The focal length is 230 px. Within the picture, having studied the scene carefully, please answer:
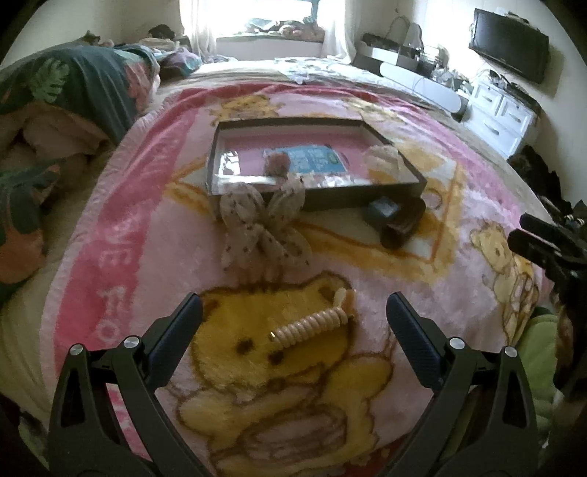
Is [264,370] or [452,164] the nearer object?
[264,370]

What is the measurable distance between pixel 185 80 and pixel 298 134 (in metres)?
0.898

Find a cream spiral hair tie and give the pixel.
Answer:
[312, 325]

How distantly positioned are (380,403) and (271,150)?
37.8 centimetres

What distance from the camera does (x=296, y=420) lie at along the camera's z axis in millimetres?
130

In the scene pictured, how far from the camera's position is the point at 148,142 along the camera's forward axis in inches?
15.29

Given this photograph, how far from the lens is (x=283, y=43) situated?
202.5 centimetres

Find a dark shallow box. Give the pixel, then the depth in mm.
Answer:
(367, 195), 273 mm

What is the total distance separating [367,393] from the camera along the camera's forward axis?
14.3 cm

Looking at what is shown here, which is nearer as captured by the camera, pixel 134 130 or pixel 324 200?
pixel 324 200

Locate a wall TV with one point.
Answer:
(510, 44)

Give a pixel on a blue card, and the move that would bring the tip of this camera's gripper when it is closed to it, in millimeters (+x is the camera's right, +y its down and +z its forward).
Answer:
(316, 160), offset (38, -154, 221)

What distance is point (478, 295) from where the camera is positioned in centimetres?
20.3

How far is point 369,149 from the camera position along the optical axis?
0.325 m

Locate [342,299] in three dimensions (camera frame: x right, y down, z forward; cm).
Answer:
(4.2, 5.6, 18.4)

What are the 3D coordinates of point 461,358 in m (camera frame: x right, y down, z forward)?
(0.060, 0.044, 0.054)

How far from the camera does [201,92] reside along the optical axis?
54.3 centimetres

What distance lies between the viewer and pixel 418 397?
0.140 meters

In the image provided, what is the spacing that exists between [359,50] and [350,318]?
122.25 inches

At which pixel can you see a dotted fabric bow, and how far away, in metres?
(262, 228), 0.220 metres

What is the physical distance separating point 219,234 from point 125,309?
13.5cm

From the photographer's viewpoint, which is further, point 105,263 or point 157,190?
point 157,190
